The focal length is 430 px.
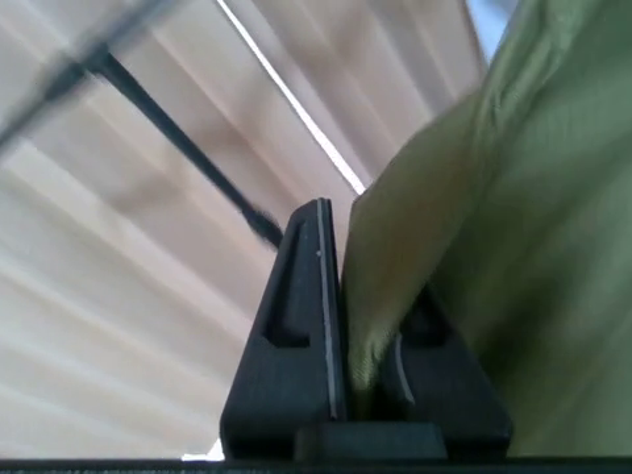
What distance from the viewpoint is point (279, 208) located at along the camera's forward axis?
0.882 m

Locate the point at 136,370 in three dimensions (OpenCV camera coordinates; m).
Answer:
(-0.455, 0.339, 1.071)

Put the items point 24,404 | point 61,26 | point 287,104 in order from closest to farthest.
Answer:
1. point 61,26
2. point 287,104
3. point 24,404

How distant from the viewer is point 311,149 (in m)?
0.808

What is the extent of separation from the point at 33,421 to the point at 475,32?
1.343 metres

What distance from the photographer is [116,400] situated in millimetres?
1117

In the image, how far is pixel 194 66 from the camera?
0.669 meters

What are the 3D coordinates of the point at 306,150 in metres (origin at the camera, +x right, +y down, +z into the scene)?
(-0.019, -0.163, 0.808)

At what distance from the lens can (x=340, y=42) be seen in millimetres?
704

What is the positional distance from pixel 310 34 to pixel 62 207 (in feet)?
1.743

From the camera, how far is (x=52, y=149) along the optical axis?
700 mm

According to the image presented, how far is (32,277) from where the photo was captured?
82.7cm

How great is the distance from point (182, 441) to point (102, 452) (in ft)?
0.740

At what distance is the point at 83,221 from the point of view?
79.4cm

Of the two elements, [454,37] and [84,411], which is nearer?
[454,37]

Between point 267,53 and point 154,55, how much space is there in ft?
0.571

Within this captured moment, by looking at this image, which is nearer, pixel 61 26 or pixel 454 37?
pixel 61 26

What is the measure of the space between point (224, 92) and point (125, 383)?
0.803 meters

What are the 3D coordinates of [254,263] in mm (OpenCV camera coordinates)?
(-140, 61, 976)

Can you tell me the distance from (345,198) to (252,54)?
0.347 metres

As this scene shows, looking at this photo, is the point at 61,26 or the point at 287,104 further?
the point at 287,104

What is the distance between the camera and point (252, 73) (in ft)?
2.280

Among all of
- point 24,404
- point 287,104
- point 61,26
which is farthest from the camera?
point 24,404
